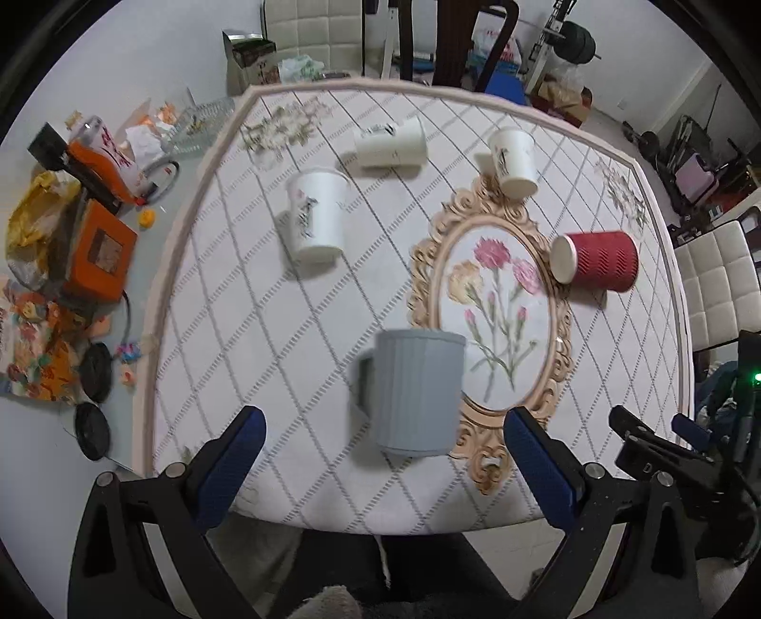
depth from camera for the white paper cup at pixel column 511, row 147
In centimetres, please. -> 31.5 cm
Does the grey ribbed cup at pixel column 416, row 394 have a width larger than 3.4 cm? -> Yes
